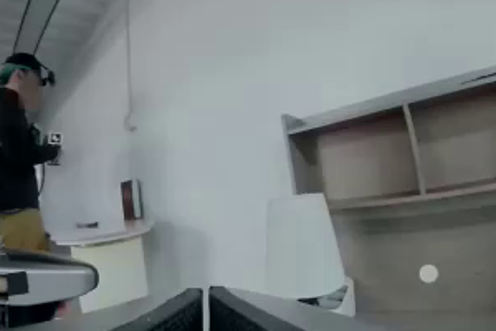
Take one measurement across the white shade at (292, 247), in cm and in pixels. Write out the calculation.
True size ≈ 13.0 cm
Opposite edges: (267, 251), (336, 242)
Size in the image = √((336 - 267)² + (251 - 242)²) = 70 px
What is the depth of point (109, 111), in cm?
177.1
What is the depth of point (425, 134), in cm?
55.1
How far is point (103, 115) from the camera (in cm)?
185.1
